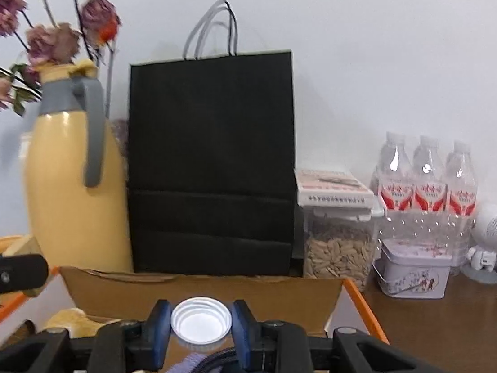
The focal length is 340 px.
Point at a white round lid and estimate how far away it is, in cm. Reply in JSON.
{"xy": [201, 320], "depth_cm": 12.8}
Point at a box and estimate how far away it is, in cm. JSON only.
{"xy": [411, 271], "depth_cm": 39.0}
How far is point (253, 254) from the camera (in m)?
0.47
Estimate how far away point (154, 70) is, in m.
0.46
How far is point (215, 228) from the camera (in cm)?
48.7
